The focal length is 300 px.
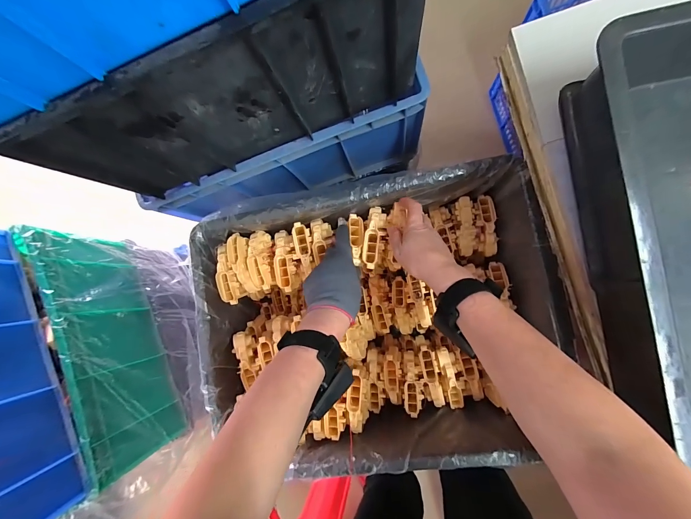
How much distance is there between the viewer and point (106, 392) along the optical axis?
1.788 ft

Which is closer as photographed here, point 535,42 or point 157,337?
point 535,42

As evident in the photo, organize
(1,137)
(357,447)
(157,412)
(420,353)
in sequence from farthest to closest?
1. (157,412)
2. (420,353)
3. (357,447)
4. (1,137)

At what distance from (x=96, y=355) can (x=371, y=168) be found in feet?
2.166

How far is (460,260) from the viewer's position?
57.7 cm

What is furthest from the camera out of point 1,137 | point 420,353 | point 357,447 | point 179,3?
point 420,353

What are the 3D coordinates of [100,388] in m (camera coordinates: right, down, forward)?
(-0.444, 0.234, 0.539)

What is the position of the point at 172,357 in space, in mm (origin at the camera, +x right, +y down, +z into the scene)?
(-420, 238, 719)

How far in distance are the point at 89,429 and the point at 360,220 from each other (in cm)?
58.3

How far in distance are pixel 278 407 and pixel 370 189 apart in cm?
31.1

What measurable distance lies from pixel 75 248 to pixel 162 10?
548mm

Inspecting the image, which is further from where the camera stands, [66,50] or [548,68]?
[548,68]

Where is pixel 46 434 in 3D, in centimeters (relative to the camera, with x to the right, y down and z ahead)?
(-47.5, 27.7, 47.1)

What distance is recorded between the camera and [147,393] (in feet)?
1.997

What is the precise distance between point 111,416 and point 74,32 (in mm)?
601

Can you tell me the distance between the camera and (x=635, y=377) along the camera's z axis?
0.977 feet

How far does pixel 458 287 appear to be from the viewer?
1.084 ft

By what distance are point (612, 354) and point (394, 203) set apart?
32.7cm

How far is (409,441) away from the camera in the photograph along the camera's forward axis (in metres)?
0.446

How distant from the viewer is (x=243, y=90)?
33.9cm

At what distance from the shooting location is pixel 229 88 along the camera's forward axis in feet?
1.087

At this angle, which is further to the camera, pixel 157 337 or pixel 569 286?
pixel 157 337

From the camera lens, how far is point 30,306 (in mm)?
526
